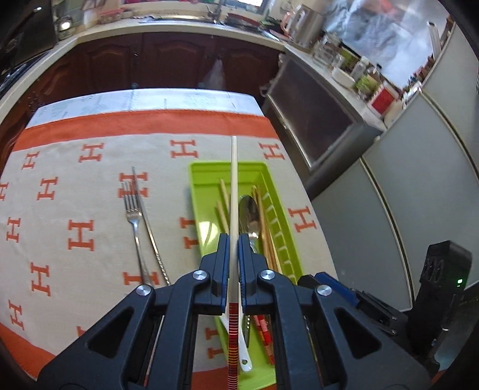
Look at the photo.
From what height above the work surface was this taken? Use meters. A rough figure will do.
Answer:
0.24 metres
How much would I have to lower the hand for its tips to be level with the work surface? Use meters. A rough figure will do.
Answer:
0.11 metres
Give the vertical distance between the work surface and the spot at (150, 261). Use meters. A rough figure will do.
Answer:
0.00 metres
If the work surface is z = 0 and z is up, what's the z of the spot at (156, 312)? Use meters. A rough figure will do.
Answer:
0.15 metres
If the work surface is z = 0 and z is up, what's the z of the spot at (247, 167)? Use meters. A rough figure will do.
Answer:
0.04 metres
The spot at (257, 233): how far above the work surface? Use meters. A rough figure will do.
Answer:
0.02 metres
